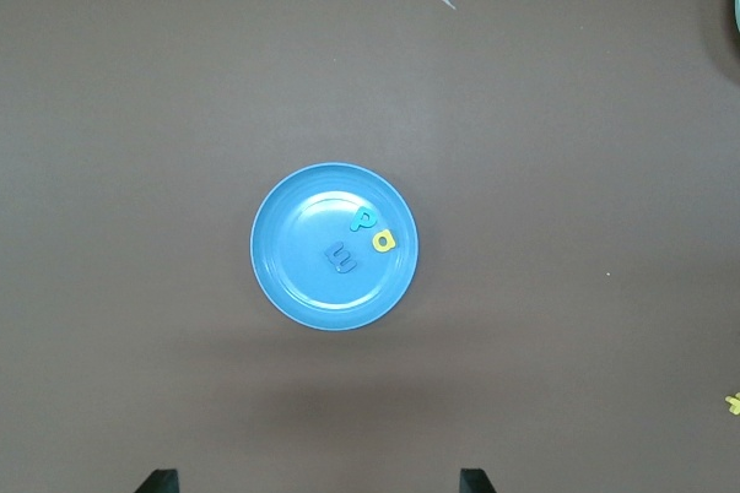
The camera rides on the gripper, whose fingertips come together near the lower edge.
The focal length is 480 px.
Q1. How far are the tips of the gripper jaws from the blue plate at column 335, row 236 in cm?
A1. 43.5 centimeters

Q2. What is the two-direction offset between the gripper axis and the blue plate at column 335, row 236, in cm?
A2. 0.9 centimeters left / 10.3 centimeters up

